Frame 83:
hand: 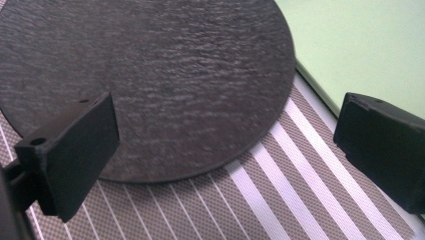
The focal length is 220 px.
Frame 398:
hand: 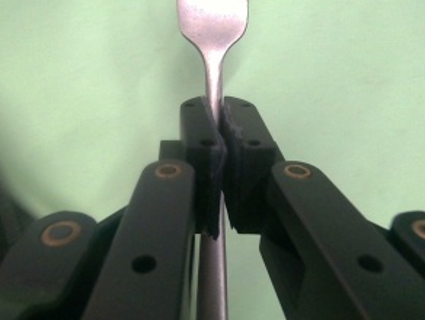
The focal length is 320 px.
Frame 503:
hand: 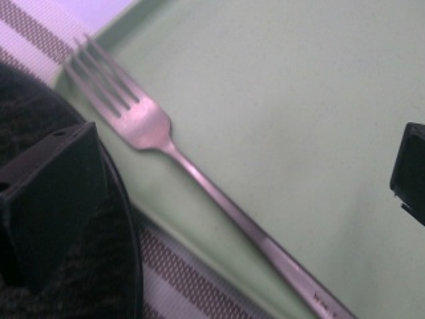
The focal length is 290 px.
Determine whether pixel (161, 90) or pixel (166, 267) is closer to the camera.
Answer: Pixel (166, 267)
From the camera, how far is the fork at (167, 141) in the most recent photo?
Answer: 15 cm
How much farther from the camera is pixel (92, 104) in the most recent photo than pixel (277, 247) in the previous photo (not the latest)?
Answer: 7 cm
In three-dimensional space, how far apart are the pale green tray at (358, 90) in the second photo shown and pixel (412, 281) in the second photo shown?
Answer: 13 cm
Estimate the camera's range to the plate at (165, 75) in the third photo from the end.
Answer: 16 cm
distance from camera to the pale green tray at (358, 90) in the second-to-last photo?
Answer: 16 cm
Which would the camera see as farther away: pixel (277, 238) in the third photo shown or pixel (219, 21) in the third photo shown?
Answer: Pixel (219, 21) in the third photo shown
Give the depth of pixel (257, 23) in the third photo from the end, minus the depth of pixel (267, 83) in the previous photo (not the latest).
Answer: 3 cm
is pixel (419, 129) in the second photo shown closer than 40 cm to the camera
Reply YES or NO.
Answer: YES
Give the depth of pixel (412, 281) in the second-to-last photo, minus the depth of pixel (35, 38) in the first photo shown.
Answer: -10 cm
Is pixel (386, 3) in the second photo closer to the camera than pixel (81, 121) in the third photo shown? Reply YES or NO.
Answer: NO
